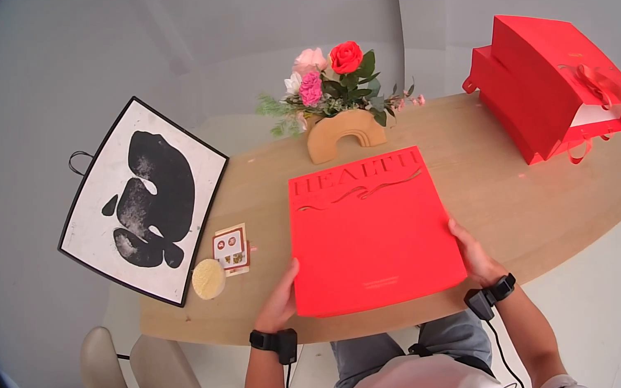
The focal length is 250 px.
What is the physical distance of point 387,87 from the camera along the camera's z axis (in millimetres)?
1315

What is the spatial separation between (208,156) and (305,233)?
452 millimetres

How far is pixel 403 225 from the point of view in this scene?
0.42m

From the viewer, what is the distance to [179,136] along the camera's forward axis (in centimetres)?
69.0

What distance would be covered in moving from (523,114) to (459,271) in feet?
1.28

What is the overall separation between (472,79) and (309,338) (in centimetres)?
76.6

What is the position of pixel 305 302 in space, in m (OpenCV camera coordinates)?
(-0.012, 0.186, 0.408)

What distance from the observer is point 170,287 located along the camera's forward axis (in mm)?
579

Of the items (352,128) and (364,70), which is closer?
(364,70)

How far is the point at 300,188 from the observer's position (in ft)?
1.75

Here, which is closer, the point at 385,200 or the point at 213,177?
the point at 385,200

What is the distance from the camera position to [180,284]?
1.968 feet

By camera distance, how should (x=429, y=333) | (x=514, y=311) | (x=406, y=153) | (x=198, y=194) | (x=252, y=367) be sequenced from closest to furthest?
(x=514, y=311) → (x=252, y=367) → (x=406, y=153) → (x=429, y=333) → (x=198, y=194)

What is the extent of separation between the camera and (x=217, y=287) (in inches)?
23.55

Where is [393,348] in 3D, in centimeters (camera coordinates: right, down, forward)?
(21.3, 42.9, 57.3)

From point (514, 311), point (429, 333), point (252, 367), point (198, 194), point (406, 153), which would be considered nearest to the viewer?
point (514, 311)

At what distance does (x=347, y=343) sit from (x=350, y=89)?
0.63m

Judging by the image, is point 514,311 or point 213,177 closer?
point 514,311

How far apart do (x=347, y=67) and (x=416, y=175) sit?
244 mm

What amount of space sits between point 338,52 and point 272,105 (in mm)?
222

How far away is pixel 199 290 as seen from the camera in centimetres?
59.9

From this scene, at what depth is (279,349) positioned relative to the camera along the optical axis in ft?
1.29

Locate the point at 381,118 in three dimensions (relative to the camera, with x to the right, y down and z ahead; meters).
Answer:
(0.159, -0.172, 0.541)
